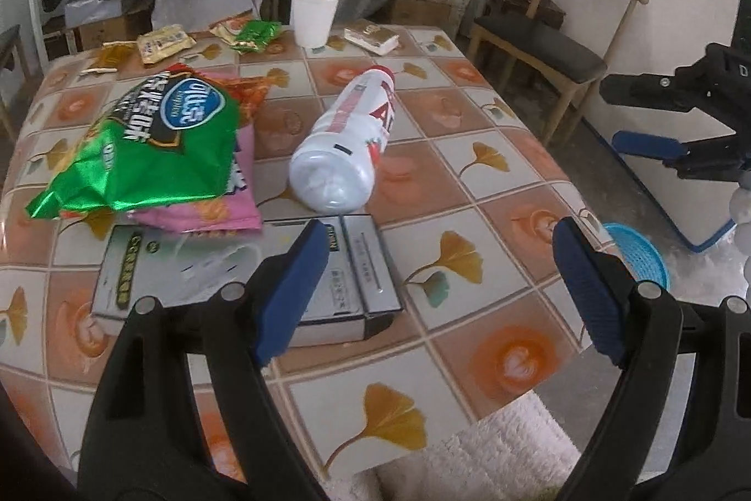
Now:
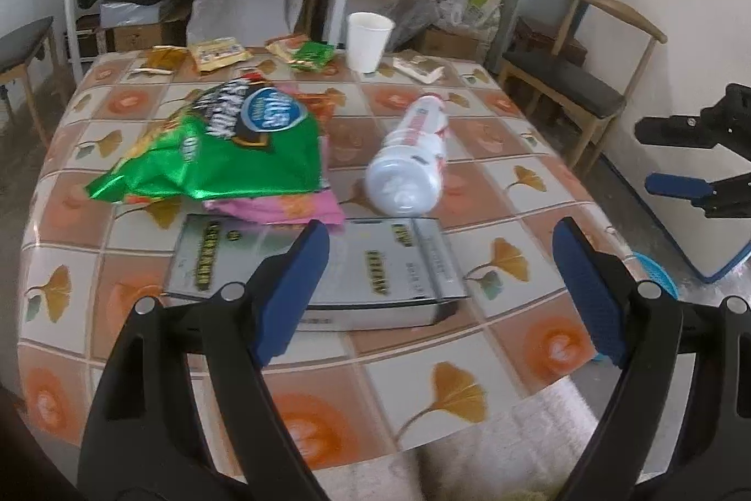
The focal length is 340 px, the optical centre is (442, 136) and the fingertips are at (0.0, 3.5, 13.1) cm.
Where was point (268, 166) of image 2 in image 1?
[180, 169]
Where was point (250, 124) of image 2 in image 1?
[168, 122]
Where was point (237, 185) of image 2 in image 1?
[152, 192]
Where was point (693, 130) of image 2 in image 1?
[667, 91]
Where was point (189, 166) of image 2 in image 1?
[109, 175]
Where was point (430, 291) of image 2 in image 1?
[356, 305]
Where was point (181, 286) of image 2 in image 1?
[105, 305]
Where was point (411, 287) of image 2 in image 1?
[334, 301]
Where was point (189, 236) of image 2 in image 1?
[114, 250]
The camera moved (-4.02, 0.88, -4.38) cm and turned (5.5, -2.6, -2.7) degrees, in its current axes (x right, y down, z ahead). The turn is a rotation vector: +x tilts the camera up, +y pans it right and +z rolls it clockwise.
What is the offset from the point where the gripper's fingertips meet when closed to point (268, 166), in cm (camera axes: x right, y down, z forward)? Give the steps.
In image 1: (180, 169)
Lens distortion: too large to triangulate
Estimated depth ~ 21.8 cm
Right of the camera ~ -12.3 cm
Down from the camera ~ 2.1 cm
From the fingertips = (right, down, depth) - fingertips = (-12.3, 2.1, 21.8) - (0.0, 3.5, 13.1) = (-12.3, -1.4, 8.7) cm
Would closing now pinch that exact spot? no
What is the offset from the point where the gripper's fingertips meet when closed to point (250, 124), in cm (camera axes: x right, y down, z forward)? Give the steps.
In image 1: (168, 122)
Lens distortion: too large to triangulate
Estimated depth ~ 24.5 cm
Right of the camera ~ -15.6 cm
Down from the camera ~ -1.0 cm
From the fingertips = (right, down, depth) - fingertips = (-15.6, -1.0, 24.5) - (0.0, 3.5, 13.1) = (-15.6, -4.5, 11.4) cm
Would closing now pinch that exact spot? no
